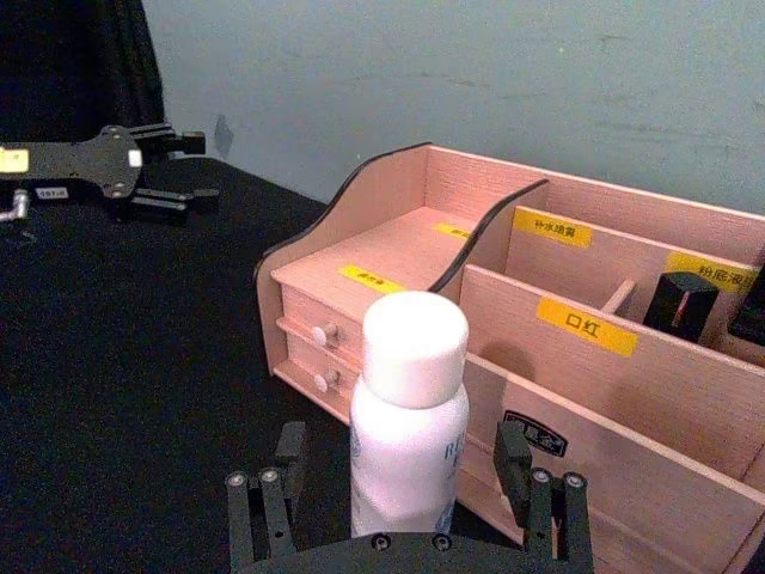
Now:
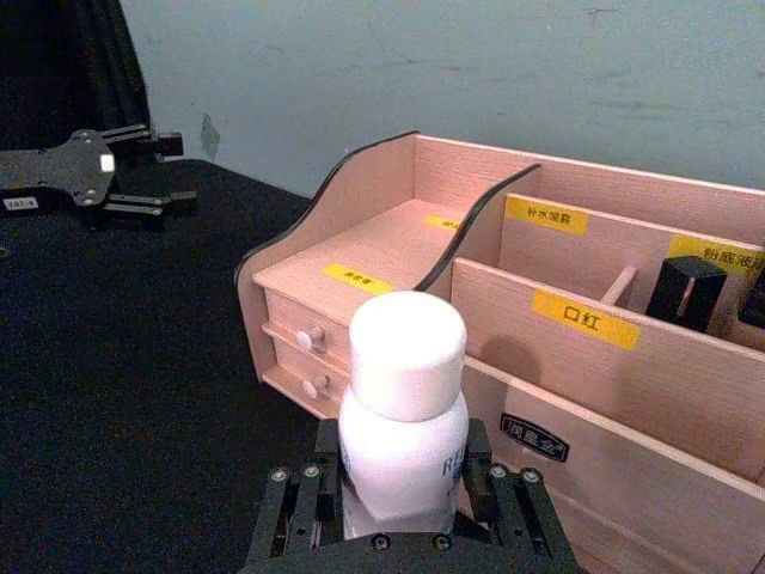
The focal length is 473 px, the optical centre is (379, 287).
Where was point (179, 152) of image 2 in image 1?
[201, 151]
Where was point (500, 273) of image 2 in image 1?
[507, 280]
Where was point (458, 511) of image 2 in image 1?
[457, 500]
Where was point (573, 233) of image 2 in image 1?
[576, 246]
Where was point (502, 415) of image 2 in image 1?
[506, 411]
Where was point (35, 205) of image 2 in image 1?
[65, 195]
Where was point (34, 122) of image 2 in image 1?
[50, 115]
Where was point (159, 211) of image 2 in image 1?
[183, 206]
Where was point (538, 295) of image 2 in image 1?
[542, 302]
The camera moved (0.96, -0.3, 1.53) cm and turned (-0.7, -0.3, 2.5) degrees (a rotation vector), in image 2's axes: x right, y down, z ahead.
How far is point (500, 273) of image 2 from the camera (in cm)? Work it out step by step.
Match in image 1: (507, 280)
Lens distortion: small
Corrected for the turn = (507, 280) rotated by (0.7, 0.3, -2.5) degrees = (509, 269)
Parallax in x = 509 − 500 = 9 px, too small to triangulate
Depth by eye ≈ 24.6 cm
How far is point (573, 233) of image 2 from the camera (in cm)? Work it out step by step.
Match in image 1: (576, 246)
Lens distortion: small
Corrected for the turn = (576, 246) rotated by (0.7, 0.3, -2.5) degrees = (577, 231)
Parallax in x = 577 − 573 = 4 px, too small to triangulate
Depth by eye ≈ 27.2 cm
